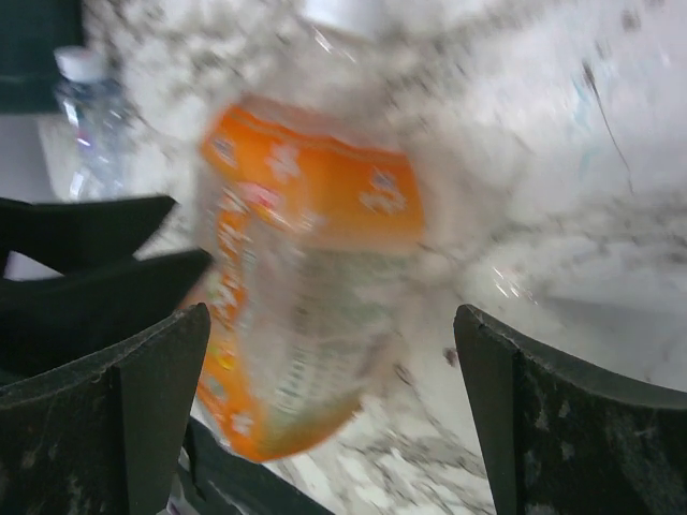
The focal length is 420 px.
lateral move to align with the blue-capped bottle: 215 millimetres to the left.
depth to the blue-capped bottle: 359 millimetres.
